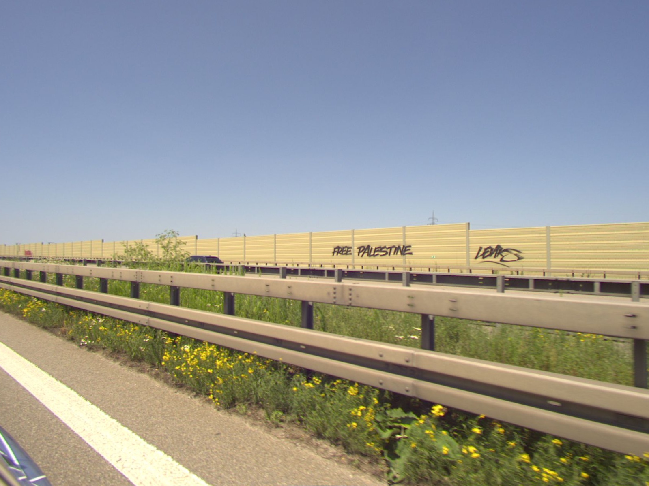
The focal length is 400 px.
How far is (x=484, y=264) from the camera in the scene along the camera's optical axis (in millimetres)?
27042

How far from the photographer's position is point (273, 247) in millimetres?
41031

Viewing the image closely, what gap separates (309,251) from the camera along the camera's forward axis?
37.7 metres

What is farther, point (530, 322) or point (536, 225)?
point (536, 225)

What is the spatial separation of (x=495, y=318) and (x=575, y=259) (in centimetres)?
2490

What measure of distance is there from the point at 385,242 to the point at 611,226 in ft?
48.7

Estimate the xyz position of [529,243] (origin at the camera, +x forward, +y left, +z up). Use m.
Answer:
(25.16, -12.80, -0.03)

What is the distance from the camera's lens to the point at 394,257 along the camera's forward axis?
31628 mm

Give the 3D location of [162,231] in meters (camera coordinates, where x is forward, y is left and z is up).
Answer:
(9.39, 3.75, 0.27)

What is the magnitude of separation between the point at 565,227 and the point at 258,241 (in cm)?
2839

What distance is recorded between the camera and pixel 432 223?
29554 millimetres

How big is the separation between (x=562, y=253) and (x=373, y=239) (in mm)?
13630

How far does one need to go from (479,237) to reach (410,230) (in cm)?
525

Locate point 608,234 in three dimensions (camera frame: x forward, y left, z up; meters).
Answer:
(22.48, -15.79, 0.47)

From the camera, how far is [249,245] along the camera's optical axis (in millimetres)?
43766

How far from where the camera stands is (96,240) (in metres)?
72.4

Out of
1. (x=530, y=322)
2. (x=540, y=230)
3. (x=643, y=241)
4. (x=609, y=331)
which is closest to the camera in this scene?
(x=609, y=331)

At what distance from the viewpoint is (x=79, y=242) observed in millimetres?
77936

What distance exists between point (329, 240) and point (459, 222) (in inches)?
479

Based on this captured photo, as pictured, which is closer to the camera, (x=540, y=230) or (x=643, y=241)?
(x=643, y=241)

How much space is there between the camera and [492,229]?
2666cm

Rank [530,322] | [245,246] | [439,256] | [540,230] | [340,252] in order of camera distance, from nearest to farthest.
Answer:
[530,322], [540,230], [439,256], [340,252], [245,246]
